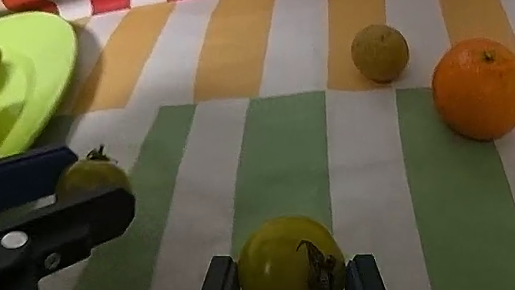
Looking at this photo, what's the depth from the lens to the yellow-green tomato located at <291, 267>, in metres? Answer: 0.11 m
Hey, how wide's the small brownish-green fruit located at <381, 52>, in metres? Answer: 0.03 m
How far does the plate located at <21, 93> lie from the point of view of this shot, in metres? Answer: 0.26 m
